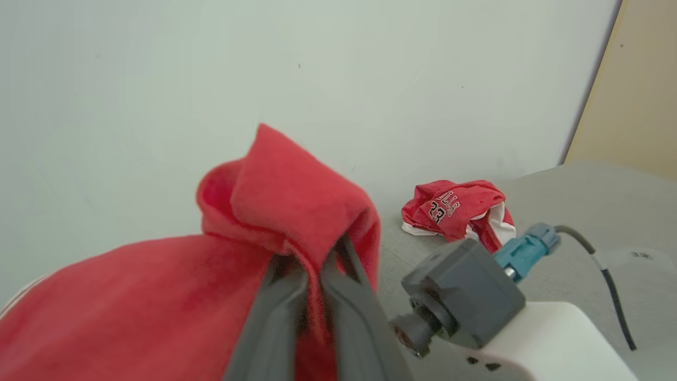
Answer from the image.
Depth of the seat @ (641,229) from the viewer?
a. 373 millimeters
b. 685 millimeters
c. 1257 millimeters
b

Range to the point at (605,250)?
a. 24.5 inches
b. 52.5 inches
a

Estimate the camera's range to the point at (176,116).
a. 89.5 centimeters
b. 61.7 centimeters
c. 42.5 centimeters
b

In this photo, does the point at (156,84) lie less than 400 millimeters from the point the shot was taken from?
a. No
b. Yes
a

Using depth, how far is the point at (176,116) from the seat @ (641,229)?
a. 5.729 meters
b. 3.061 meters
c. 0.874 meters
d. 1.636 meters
c

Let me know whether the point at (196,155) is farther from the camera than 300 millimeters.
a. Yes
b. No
a

